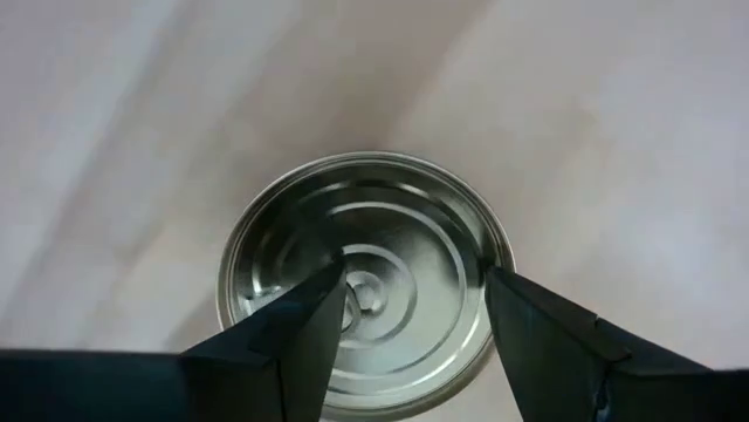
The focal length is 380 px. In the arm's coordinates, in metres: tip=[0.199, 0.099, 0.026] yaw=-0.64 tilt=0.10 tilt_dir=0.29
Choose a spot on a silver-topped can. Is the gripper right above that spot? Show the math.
Silver-topped can: at (365, 279)
Where the gripper would land: (407, 267)
Gap right in the picture ~ -0.013 m
Gap up in the picture ~ -0.004 m
Picture right, in the arm's axes = (cos(yaw), sin(yaw)) = (cos(-0.64), sin(-0.64)) = (0.802, -0.597)
Picture up, in the arm's axes = (-sin(yaw), cos(yaw)) = (0.597, 0.802)
Move = gap right * picture right + gap up * picture up = -0.013 * (0.802, -0.597) + (-0.004) * (0.597, 0.802) = (-0.013, 0.005) m
Goal = tip + move = (0.199, 0.099) + (-0.013, 0.005) = (0.186, 0.104) m
Length of the move = sqrt((-0.013)**2 + 0.005**2) = 0.014 m
Lined up (within 0.02 m)? 0.014 < 0.02, so yes
